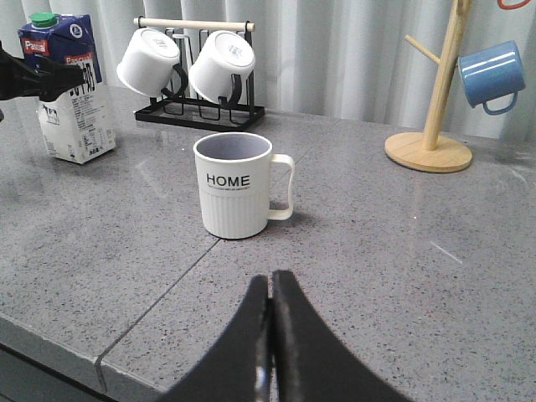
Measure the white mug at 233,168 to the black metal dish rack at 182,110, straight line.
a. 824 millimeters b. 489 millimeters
b
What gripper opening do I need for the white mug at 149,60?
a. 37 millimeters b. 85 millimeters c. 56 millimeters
b
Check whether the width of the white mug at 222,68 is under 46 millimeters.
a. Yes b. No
b
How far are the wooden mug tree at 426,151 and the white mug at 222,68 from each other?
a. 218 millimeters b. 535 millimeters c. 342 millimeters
c
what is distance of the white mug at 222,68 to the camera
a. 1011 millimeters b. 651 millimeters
b
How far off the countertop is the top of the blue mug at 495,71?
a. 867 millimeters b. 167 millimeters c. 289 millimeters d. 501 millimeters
b
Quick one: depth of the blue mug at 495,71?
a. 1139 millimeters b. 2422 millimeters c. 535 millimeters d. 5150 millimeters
c
